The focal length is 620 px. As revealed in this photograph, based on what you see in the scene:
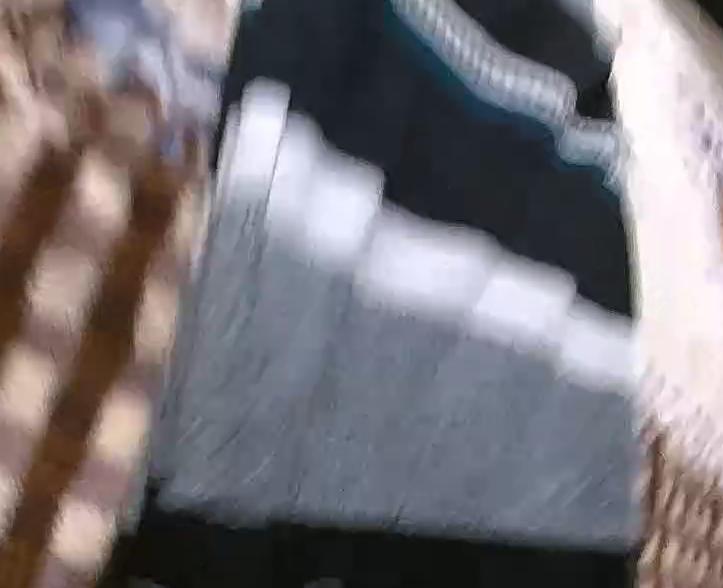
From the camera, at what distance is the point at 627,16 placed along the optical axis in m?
0.478

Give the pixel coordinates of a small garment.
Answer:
(405,377)

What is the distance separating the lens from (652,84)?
0.454m

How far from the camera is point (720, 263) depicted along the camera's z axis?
45.0 centimetres

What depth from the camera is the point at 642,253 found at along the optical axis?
0.352 meters

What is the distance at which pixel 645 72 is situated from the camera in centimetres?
45.2

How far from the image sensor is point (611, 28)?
43.7 cm
